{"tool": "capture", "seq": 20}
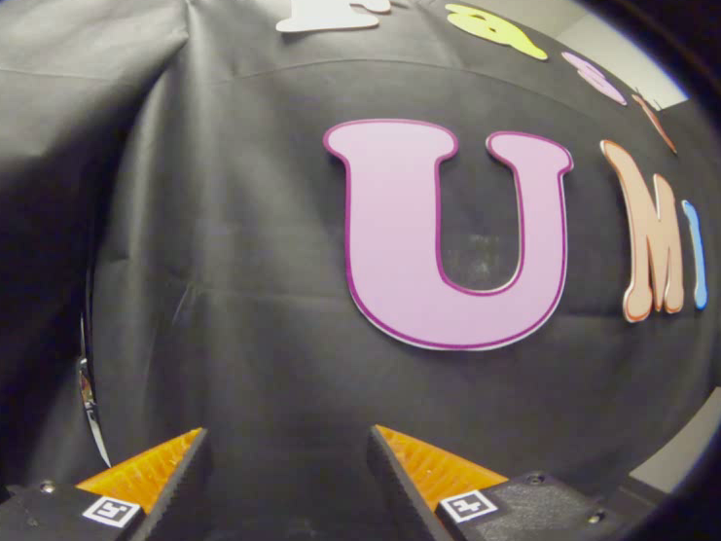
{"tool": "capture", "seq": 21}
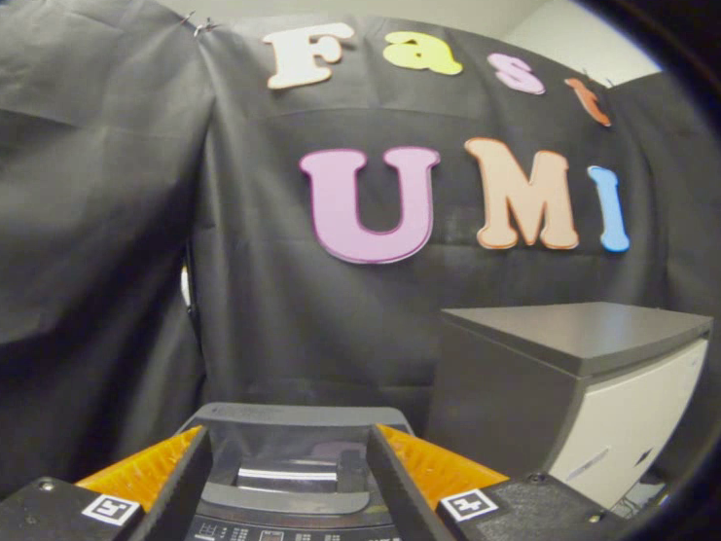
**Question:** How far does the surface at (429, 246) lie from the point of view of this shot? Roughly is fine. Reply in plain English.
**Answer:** About 661 millimeters.

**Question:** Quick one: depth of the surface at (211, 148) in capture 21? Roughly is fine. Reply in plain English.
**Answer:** The depth is 622 millimeters.

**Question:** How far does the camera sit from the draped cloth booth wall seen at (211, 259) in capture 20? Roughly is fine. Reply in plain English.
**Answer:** Roughly 317 millimeters.

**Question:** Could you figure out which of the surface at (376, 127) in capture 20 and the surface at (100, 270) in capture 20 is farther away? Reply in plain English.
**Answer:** Probably the surface at (376, 127) in capture 20.

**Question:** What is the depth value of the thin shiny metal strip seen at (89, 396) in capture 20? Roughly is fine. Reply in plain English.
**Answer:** I'd estimate 236 millimeters.

